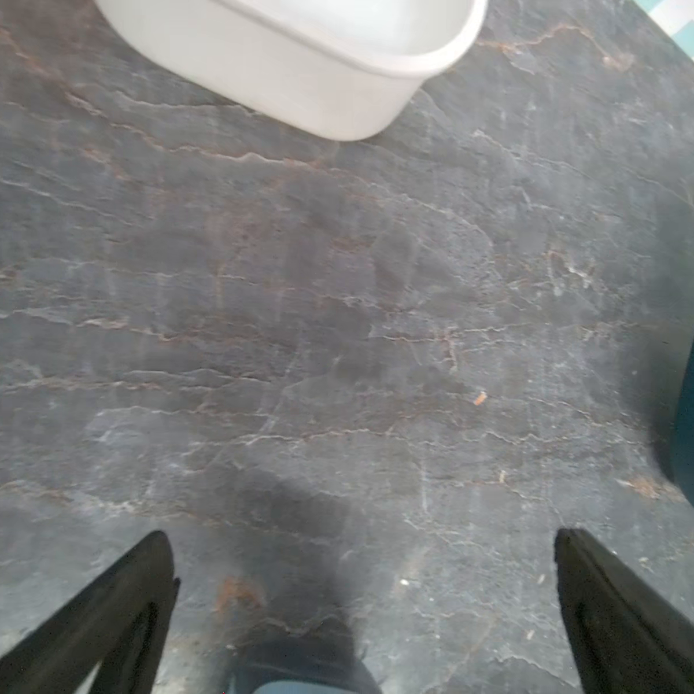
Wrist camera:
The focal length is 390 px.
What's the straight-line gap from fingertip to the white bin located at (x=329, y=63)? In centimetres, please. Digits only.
14.8
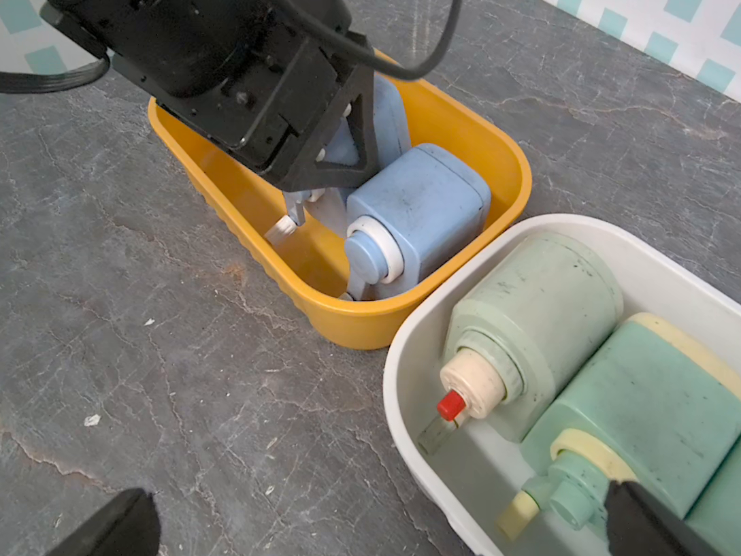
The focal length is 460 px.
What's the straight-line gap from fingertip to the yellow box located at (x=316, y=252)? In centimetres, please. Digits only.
22.8
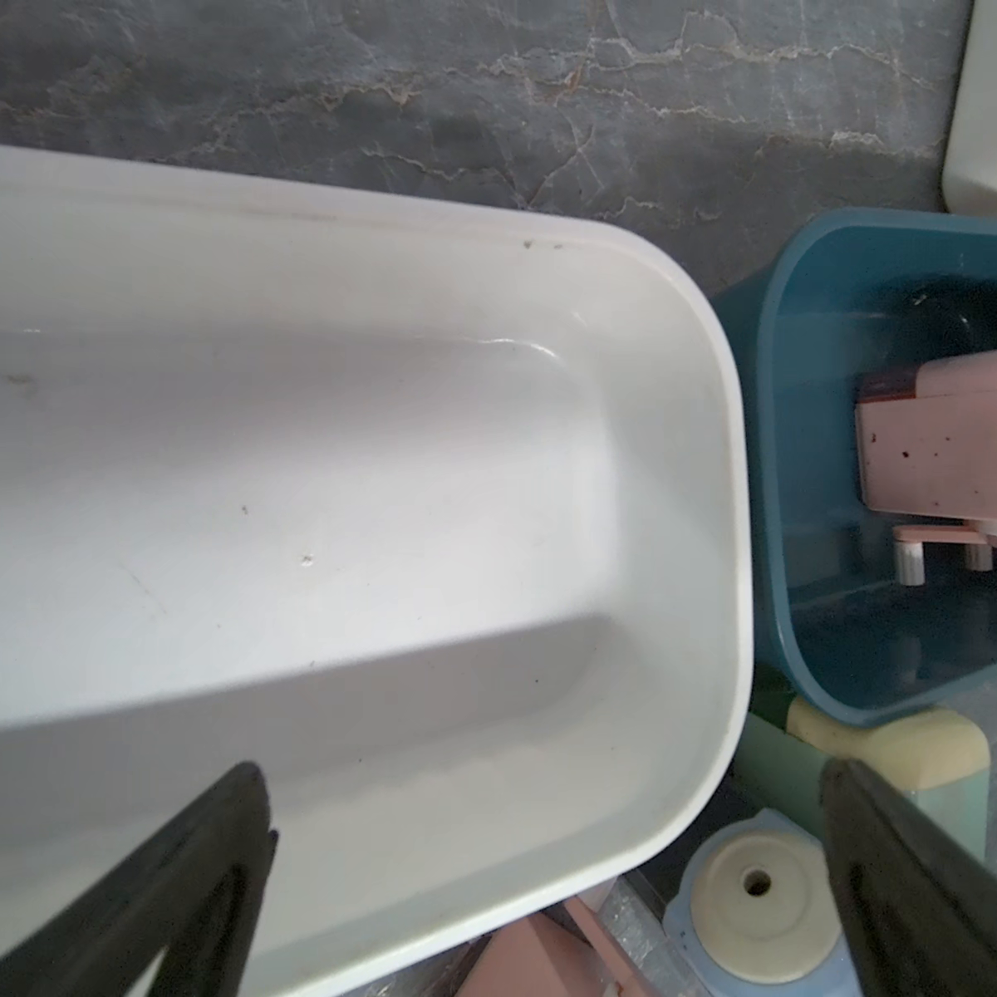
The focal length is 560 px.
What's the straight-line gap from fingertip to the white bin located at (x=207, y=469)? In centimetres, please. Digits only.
13.2
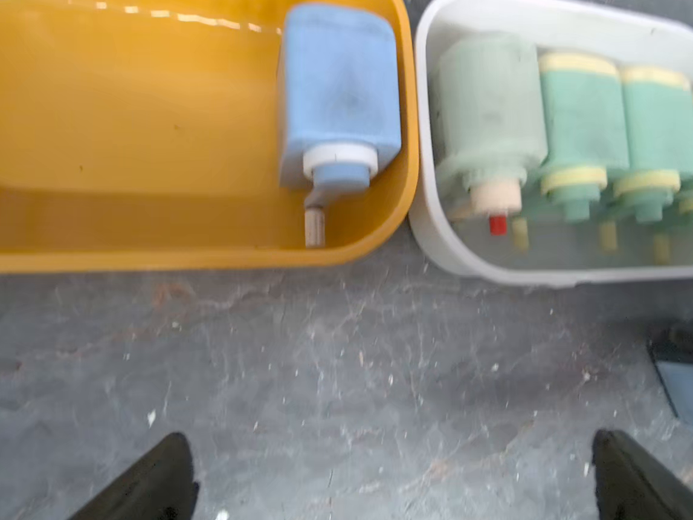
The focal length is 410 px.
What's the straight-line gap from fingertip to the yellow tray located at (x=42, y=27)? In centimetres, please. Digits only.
26.9
